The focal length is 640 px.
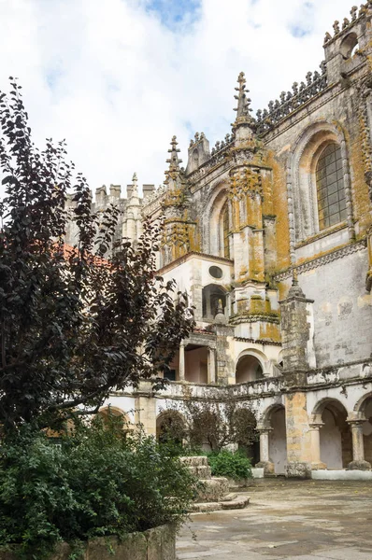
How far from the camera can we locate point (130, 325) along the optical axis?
7797 millimetres

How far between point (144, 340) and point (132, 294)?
1078mm

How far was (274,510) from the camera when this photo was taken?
1244 centimetres

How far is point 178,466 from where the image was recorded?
6.78 meters

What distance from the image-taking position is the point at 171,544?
6238 mm

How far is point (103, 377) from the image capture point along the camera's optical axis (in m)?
6.96

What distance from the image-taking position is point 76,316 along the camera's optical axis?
6512 millimetres

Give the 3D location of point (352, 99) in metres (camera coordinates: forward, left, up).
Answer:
(30.95, -8.07, 8.75)

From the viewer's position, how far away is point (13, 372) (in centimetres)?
638

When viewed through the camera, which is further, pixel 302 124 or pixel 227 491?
pixel 302 124

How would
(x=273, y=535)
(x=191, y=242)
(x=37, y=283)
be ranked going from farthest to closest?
(x=191, y=242), (x=273, y=535), (x=37, y=283)

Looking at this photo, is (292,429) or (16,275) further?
(292,429)

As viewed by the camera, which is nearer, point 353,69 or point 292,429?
point 292,429

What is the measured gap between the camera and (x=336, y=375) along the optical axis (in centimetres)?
2394

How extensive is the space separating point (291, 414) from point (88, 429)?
18651mm

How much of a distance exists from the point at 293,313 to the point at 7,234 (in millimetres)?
21505

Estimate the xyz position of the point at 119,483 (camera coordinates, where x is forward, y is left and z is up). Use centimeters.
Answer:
(591, 62, -189)

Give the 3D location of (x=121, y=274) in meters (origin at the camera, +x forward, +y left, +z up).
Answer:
(7.55, 0.76, 0.06)

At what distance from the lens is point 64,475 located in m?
5.64

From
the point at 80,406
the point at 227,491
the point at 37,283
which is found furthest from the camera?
the point at 80,406

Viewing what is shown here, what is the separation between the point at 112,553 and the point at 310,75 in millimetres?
33398

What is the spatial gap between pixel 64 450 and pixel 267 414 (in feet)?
70.8

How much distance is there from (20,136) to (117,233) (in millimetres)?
46418
